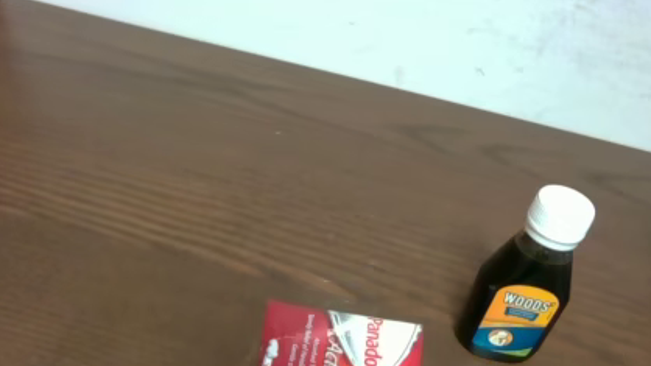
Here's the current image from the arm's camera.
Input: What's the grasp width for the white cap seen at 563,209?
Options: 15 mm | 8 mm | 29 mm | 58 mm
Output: 29 mm
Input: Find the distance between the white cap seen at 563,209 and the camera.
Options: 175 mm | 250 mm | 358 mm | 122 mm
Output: 250 mm
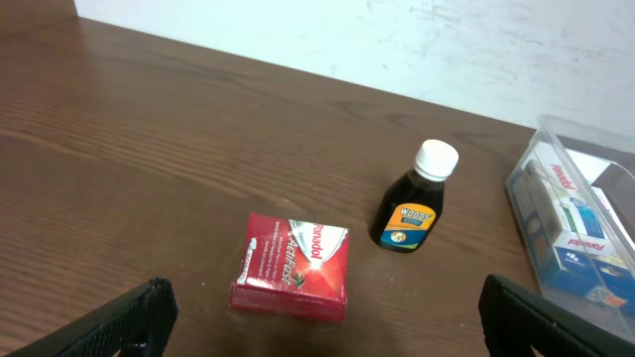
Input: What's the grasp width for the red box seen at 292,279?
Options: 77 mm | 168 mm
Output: 77 mm
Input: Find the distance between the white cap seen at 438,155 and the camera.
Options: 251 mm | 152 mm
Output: 251 mm
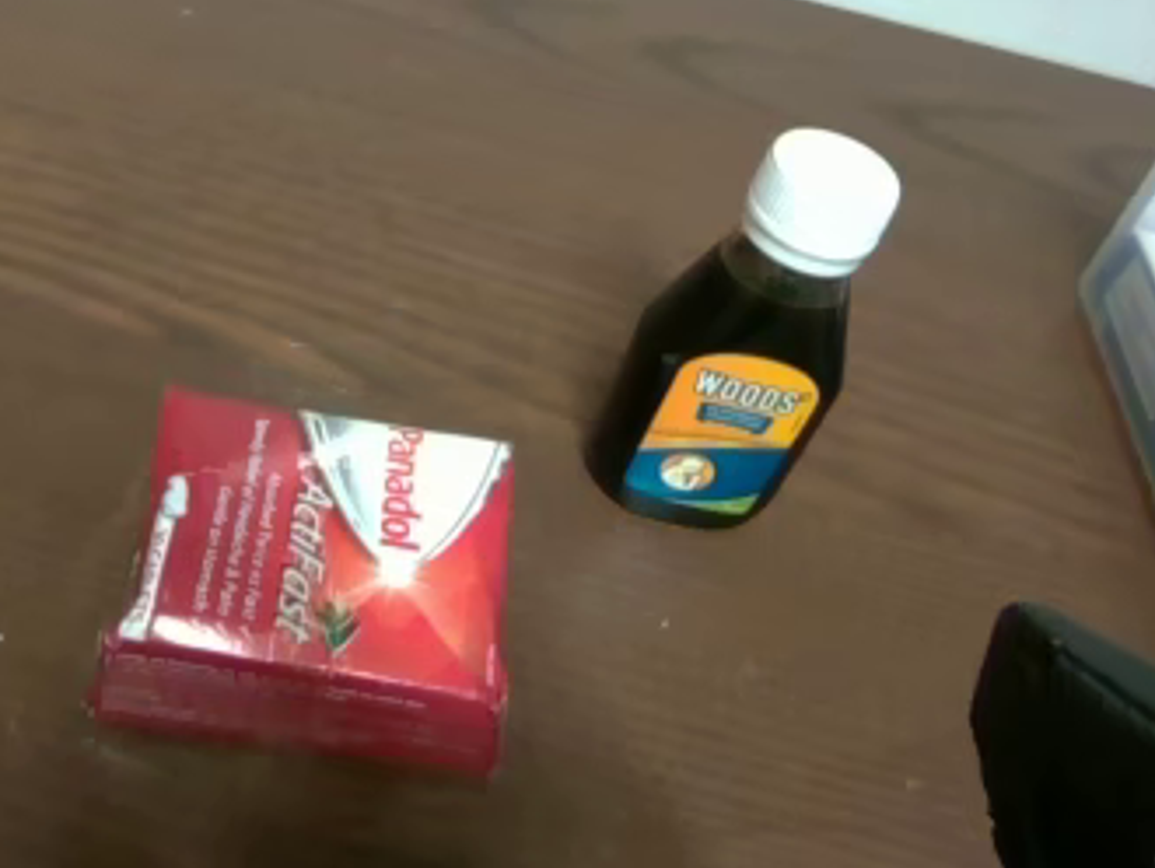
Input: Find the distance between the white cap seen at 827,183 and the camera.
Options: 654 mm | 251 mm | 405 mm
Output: 251 mm
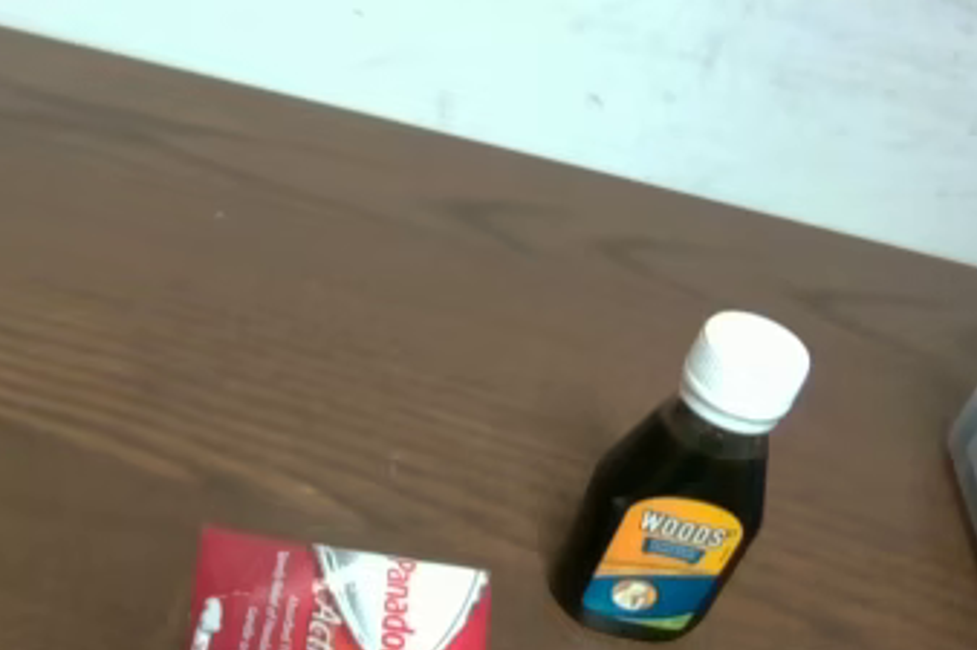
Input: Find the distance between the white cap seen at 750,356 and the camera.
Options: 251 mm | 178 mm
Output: 251 mm
